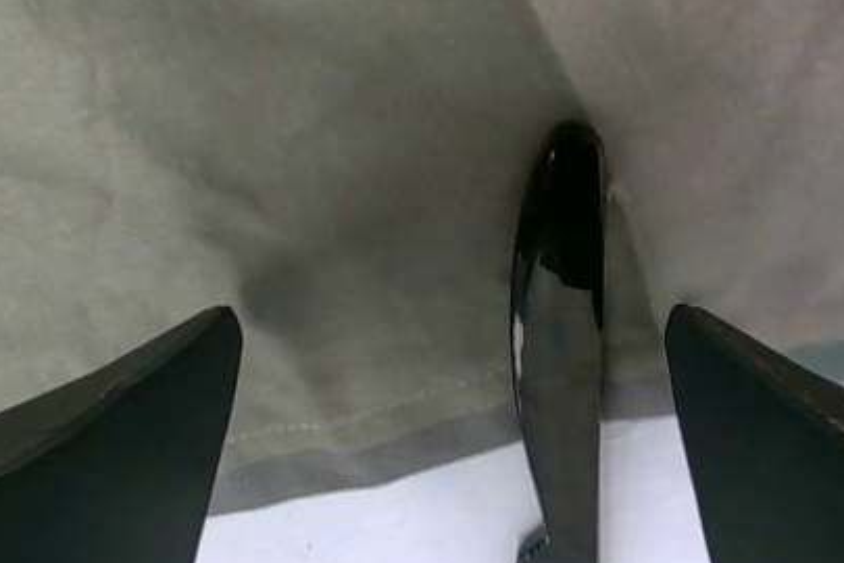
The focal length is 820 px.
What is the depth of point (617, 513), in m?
0.18
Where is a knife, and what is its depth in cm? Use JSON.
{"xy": [563, 232], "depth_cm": 14.1}
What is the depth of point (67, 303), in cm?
16.0
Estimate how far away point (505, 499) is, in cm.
18.0
